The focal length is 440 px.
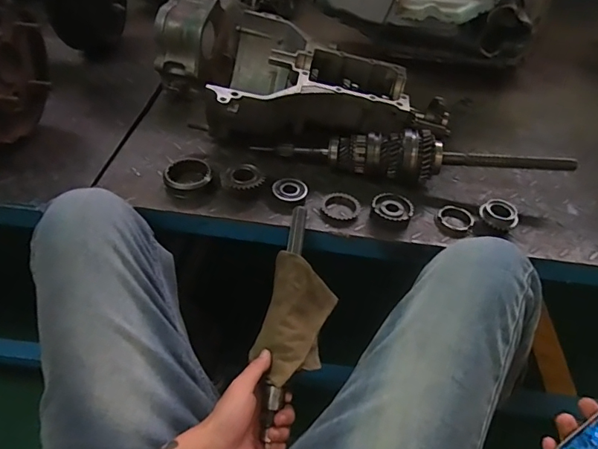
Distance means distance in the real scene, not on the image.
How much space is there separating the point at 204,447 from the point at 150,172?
394 millimetres

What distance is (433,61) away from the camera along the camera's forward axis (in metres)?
1.03

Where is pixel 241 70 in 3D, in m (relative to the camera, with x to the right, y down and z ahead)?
(-0.107, -0.287, 0.822)

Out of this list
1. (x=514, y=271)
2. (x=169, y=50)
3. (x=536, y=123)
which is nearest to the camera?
(x=514, y=271)

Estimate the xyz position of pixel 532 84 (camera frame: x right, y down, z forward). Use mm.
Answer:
(527, -317, 1000)

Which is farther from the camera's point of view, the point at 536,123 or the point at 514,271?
the point at 536,123

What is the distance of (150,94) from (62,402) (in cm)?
55.8

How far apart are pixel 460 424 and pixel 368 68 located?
1.870 ft

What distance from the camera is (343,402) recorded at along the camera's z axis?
1.654ft

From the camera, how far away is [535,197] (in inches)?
27.26

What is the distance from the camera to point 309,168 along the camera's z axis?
70.3 centimetres

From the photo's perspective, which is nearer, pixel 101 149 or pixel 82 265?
pixel 82 265

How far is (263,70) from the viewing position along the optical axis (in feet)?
2.67

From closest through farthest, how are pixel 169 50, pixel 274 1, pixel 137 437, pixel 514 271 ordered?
pixel 137 437 → pixel 514 271 → pixel 169 50 → pixel 274 1

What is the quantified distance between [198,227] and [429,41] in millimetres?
626

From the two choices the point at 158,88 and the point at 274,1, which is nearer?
the point at 158,88

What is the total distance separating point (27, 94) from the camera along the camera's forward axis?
66.9 cm

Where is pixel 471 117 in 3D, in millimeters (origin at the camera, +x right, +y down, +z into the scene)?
(342, -211, 874)

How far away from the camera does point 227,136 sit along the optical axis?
28.18 inches

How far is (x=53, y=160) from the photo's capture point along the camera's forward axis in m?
0.70

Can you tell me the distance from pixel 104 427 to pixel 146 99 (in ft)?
1.85

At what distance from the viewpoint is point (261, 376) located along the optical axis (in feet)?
1.67

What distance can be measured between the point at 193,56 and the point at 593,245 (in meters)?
0.70
